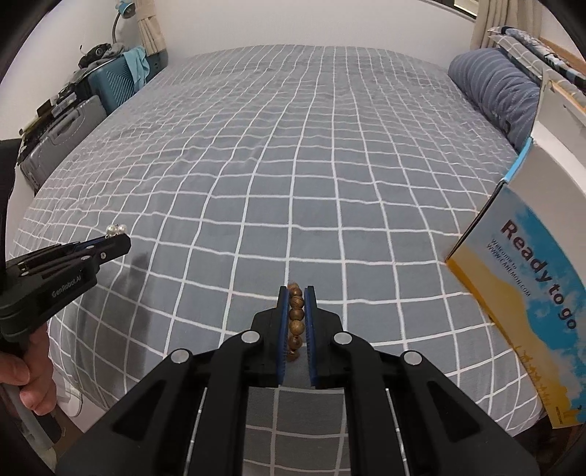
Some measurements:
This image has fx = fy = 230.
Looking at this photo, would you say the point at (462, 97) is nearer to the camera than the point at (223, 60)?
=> yes
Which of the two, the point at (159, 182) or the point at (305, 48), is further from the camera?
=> point at (305, 48)
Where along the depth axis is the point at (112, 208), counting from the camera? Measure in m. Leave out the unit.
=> 0.248
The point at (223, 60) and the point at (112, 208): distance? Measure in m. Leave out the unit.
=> 0.875
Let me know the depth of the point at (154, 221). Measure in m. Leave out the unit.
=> 0.229
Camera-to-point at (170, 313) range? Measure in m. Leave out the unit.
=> 0.170
